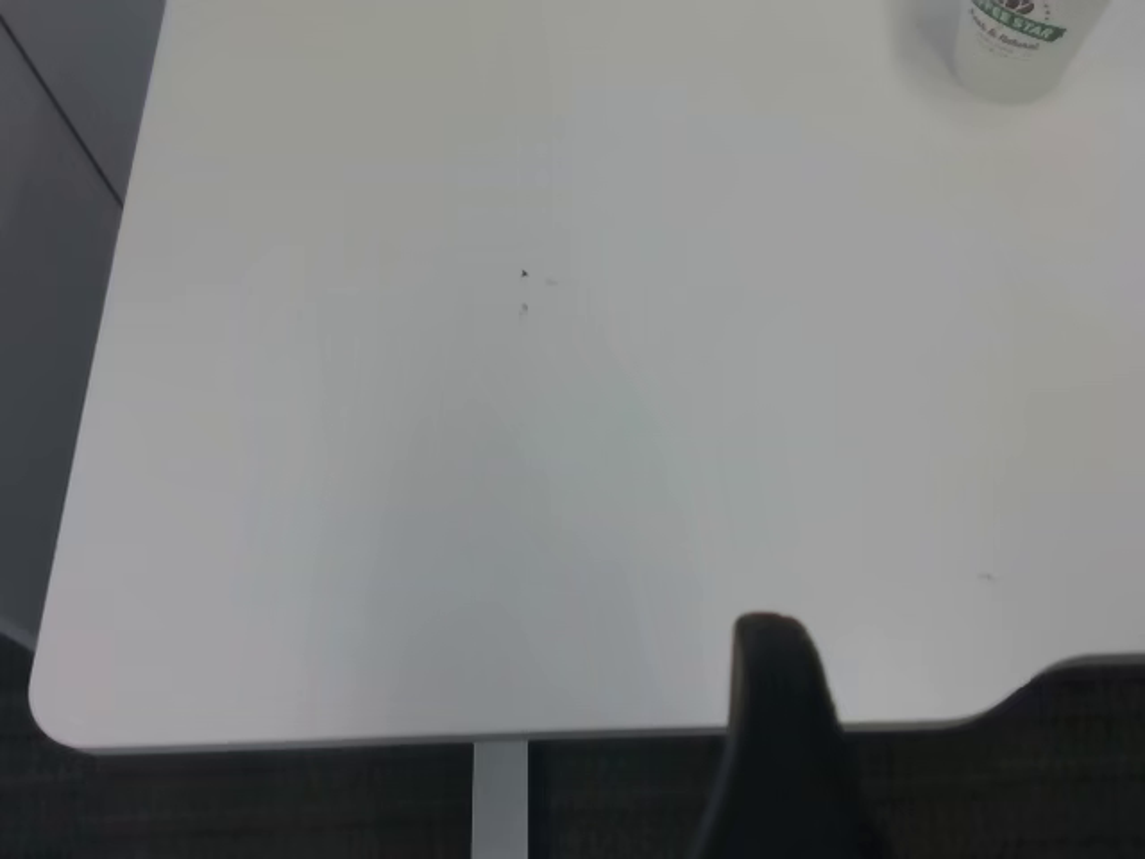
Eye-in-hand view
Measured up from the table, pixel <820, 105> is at 0.000 metres.
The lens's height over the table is 0.462 metres.
